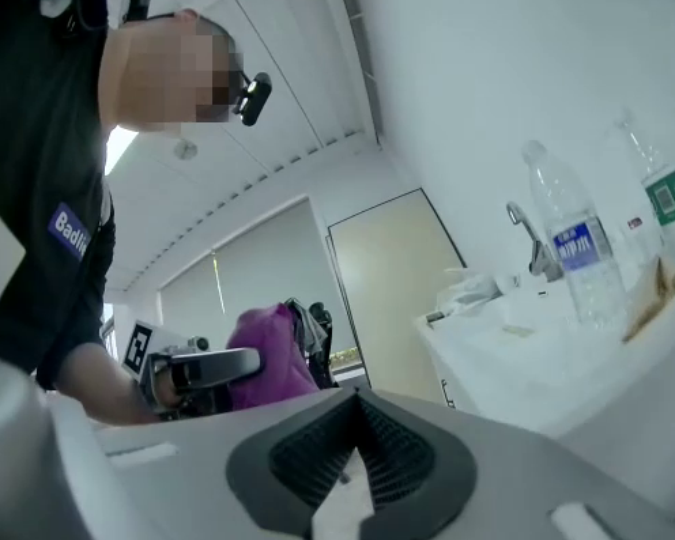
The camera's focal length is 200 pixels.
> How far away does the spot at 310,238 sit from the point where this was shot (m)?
2.532 m.
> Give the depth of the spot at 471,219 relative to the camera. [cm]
100.6 cm.
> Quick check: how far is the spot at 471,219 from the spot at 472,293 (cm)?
49.0 cm.
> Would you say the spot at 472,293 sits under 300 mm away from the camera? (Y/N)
N.
